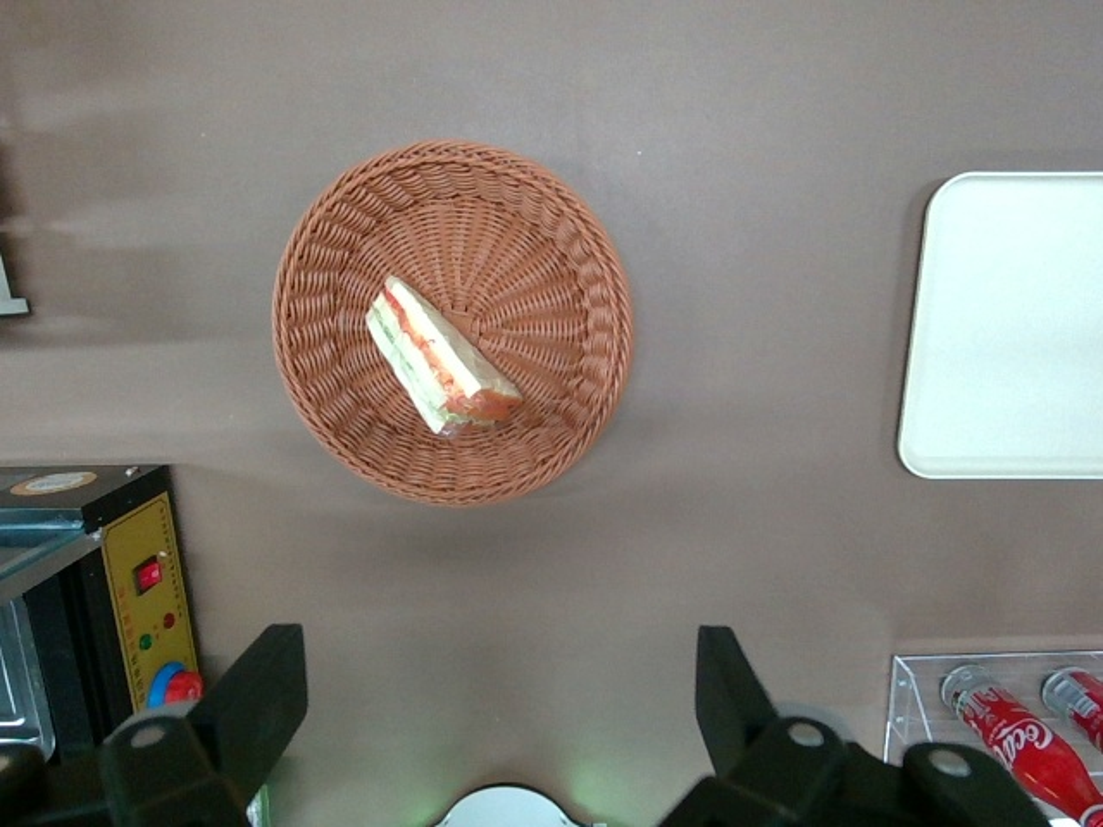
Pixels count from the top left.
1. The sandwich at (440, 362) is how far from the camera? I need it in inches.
roughly 19.6 inches
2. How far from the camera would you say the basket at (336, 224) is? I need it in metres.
roughly 0.539 metres
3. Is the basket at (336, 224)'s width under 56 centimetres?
yes
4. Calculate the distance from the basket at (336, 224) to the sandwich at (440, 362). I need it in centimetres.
roughly 15.3 centimetres
